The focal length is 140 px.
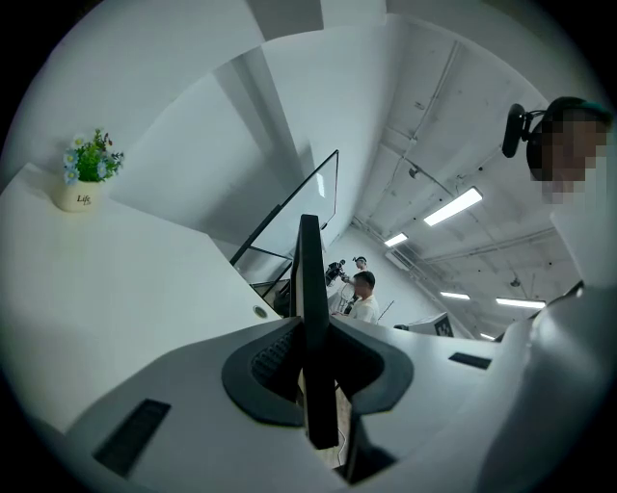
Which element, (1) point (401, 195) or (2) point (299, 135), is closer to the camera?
(2) point (299, 135)

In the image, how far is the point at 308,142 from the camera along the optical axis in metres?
0.859

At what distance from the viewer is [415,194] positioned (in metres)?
2.384

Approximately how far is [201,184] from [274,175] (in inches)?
21.69

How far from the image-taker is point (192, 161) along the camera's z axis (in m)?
0.517

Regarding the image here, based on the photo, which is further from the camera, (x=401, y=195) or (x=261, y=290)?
(x=401, y=195)

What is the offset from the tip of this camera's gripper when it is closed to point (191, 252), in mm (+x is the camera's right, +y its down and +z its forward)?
(-444, -29, 337)

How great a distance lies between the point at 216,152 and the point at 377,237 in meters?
4.965

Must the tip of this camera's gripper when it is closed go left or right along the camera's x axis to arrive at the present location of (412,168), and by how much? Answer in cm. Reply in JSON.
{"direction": "right", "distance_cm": 147.4}

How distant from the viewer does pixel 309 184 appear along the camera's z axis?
0.958 meters

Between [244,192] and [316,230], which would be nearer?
[316,230]

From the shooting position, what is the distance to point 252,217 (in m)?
1.167

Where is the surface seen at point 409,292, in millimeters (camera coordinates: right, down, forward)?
(3575, 1667, 4498)

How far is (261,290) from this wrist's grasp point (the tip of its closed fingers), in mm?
2267

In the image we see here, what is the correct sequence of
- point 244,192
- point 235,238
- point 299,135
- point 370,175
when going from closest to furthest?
point 299,135 → point 244,192 → point 235,238 → point 370,175

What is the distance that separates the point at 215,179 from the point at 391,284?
5.494 meters

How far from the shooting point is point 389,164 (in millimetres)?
2116

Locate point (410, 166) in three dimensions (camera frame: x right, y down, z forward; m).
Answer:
(1.651, -1.322, 1.928)

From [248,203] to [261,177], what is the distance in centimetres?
22.2

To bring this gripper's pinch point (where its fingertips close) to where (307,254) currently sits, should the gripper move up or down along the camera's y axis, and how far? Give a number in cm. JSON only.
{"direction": "up", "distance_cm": 4.7}

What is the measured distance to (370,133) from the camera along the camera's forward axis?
144.3 centimetres

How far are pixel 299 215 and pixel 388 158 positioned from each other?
2.051m

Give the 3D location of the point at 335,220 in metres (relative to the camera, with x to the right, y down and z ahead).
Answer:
(0.530, -0.531, 3.001)

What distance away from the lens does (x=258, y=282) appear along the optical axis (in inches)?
85.48

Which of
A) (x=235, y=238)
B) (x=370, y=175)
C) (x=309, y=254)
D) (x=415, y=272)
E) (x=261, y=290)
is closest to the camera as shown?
(x=309, y=254)

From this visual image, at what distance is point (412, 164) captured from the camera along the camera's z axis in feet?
5.798

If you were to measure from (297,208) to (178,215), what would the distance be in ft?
2.519
